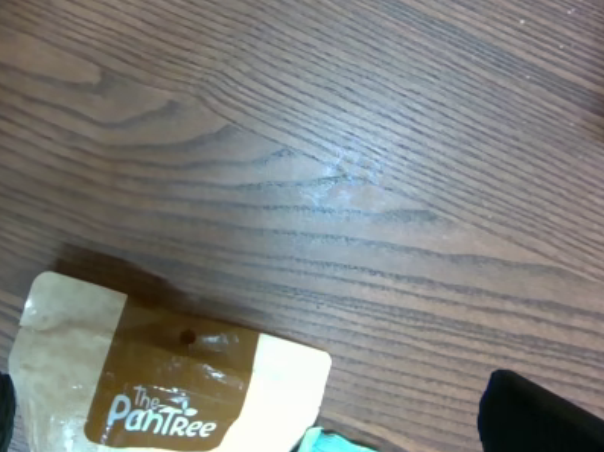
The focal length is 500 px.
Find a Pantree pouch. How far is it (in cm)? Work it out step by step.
Location: (169, 397)
Opposite edges: (9, 369), (290, 450)
Apparent size = √((290 - 9)² + (450 - 369)²) = 292 px
Real size ≈ 14.3 cm
Depth = focal length · real size / apparent size = 500 · 14.3 / 292 = 24.5 cm
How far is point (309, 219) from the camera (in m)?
0.257
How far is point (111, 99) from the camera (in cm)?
24.4
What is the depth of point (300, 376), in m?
0.254
